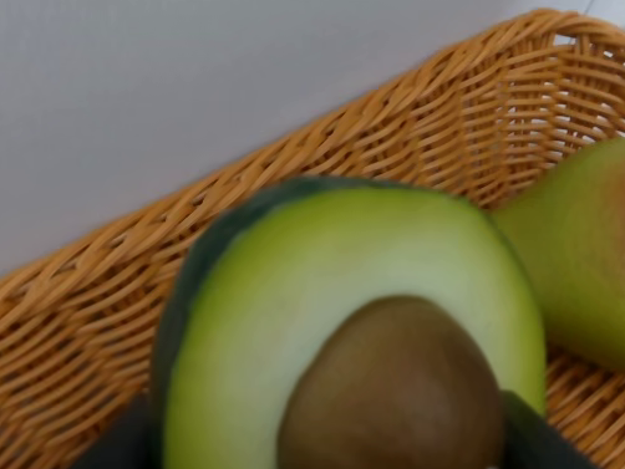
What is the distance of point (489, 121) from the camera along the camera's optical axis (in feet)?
0.883

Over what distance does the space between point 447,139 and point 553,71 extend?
46 millimetres

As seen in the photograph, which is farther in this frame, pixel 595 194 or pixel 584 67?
pixel 584 67

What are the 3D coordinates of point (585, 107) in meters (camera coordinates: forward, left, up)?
(0.267, -0.095, 0.044)

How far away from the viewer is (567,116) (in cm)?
27.2

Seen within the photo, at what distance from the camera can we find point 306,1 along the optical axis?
20.6cm

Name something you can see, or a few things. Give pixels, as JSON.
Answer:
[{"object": "halved avocado", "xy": [350, 367]}]

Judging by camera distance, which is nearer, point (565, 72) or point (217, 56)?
point (217, 56)

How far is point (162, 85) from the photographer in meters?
0.194

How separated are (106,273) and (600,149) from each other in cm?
14.0

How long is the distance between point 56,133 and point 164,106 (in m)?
0.030

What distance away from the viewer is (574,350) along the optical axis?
0.219m

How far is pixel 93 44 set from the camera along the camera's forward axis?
0.556ft

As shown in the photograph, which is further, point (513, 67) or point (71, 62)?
point (513, 67)

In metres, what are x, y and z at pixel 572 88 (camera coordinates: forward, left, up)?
(0.268, -0.091, 0.051)

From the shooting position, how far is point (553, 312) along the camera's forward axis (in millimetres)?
210

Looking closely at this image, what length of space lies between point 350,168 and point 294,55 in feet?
0.141

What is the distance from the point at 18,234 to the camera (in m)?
0.197
